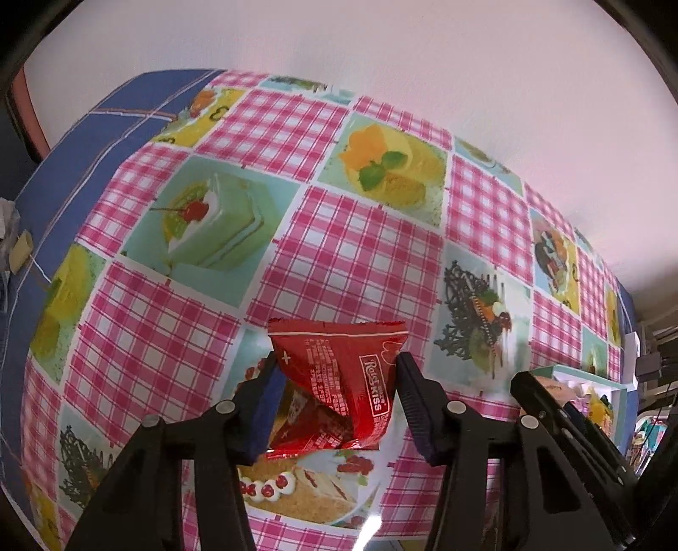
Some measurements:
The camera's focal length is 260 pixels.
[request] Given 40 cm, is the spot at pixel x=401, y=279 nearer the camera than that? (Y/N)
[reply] Y
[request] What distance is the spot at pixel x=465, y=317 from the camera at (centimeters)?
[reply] Around 18.8 cm.
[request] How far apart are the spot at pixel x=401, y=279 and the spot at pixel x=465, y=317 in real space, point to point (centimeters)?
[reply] It comes to 6.2 cm.
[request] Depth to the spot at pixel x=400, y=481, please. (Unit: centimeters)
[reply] The depth is 13.7 cm.
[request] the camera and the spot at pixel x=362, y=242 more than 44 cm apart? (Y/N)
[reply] N
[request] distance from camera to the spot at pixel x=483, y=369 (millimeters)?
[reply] 177 mm or so.
